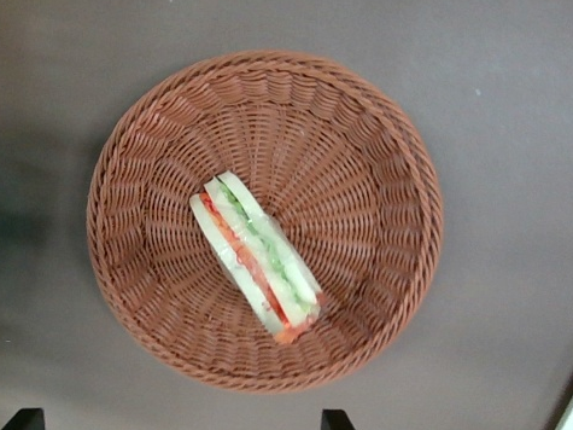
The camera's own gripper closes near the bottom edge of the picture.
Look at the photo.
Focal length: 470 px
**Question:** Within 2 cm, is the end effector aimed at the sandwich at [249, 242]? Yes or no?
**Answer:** no

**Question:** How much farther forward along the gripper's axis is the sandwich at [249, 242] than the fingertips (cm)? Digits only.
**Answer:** 20.7

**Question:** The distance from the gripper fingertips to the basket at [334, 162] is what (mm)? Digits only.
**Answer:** 296

